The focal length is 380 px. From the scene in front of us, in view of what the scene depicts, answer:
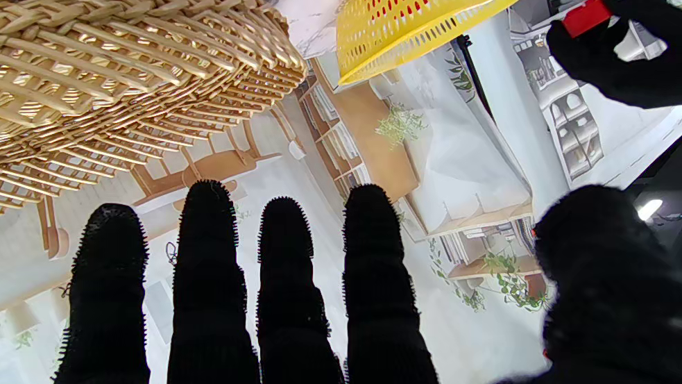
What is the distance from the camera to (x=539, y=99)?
2.236 m

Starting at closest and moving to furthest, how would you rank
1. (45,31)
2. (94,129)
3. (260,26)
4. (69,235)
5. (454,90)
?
1. (45,31)
2. (260,26)
3. (94,129)
4. (69,235)
5. (454,90)

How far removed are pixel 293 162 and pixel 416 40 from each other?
1.657 ft

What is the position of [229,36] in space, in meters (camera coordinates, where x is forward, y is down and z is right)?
(0.184, -0.079, -0.057)

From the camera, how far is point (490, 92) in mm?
1931

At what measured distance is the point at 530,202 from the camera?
1.329 meters

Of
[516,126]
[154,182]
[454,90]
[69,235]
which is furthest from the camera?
[516,126]

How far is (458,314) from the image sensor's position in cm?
112.5

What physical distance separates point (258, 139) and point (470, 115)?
0.716 metres

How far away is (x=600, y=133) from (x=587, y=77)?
8.545 ft

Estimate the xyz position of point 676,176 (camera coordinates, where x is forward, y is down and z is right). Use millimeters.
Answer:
(3442, -133, 2736)

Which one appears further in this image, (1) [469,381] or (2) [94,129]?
(1) [469,381]

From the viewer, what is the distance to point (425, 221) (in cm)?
114.1

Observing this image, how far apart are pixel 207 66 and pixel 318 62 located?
934mm

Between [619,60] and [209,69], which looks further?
[619,60]

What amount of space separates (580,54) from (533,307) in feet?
3.759

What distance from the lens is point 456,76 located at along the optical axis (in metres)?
1.239

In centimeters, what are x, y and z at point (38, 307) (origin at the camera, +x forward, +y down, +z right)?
(50.4, 16.9, -43.9)

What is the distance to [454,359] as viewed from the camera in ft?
3.527

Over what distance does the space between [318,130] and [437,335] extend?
63.2cm

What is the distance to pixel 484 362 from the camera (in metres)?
1.139

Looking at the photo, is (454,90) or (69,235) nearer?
(69,235)

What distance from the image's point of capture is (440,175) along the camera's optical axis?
3.839 ft
